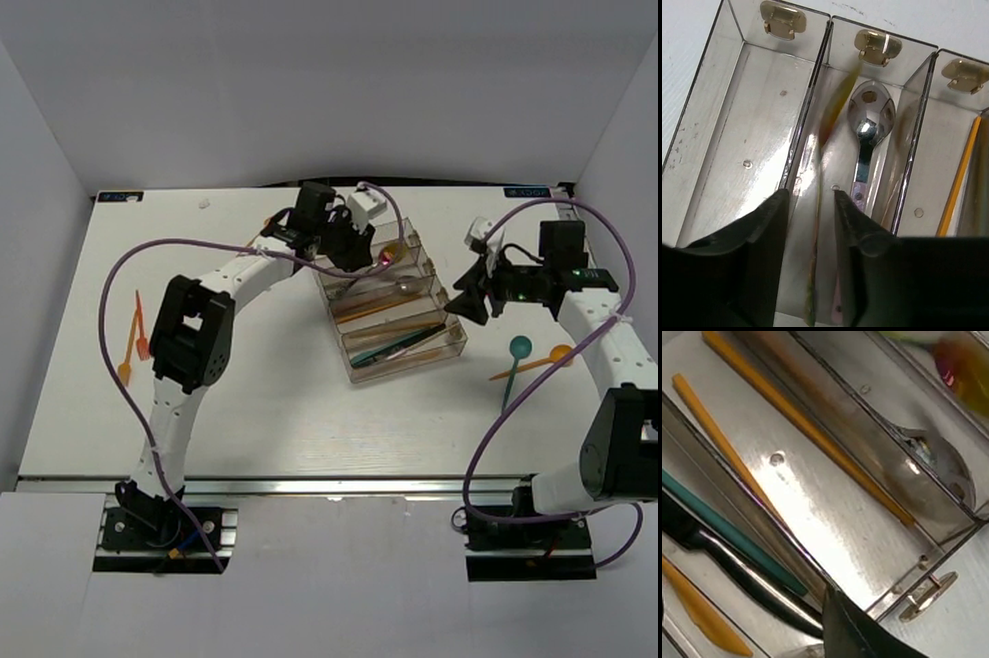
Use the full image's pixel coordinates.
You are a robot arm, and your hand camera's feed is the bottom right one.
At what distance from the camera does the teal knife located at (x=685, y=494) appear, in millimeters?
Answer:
Approx. 317 mm
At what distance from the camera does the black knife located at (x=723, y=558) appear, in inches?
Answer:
Approx. 12.1 in
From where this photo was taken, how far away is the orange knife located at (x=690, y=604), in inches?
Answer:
Approx. 11.8 in
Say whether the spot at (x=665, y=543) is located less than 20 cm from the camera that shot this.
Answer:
No
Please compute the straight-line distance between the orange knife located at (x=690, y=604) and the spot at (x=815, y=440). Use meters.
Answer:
Approx. 0.132 m
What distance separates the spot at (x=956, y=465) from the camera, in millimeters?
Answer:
Approx. 345 mm
